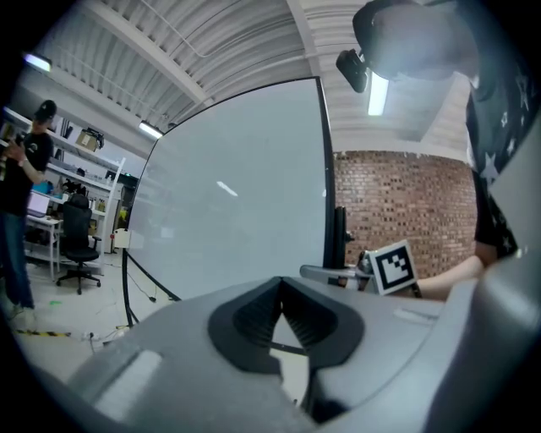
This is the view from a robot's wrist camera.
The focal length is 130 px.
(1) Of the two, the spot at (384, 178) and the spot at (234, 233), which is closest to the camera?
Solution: spot at (234, 233)
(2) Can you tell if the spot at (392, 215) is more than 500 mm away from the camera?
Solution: yes
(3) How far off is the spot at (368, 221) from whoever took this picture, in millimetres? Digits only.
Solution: 1208
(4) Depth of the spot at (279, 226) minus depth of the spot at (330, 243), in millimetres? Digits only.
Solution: 40
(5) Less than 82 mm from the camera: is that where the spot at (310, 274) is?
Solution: no
